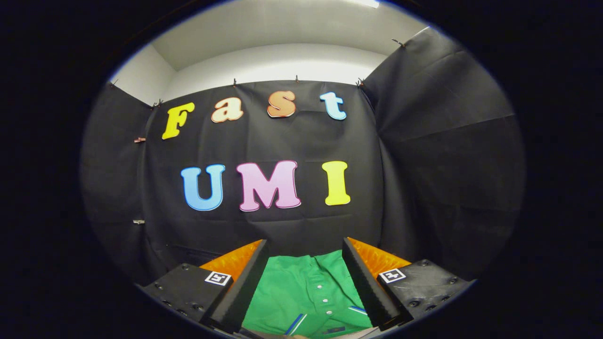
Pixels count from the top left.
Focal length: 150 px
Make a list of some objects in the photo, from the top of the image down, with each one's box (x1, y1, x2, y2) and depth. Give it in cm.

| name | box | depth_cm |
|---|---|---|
| black curtain | [142, 81, 383, 267] | 97.2 |
| pink letter M | [236, 161, 301, 212] | 88.5 |
| yellow letter I | [322, 161, 350, 206] | 91.7 |
| blue letter U | [181, 164, 225, 211] | 79.1 |

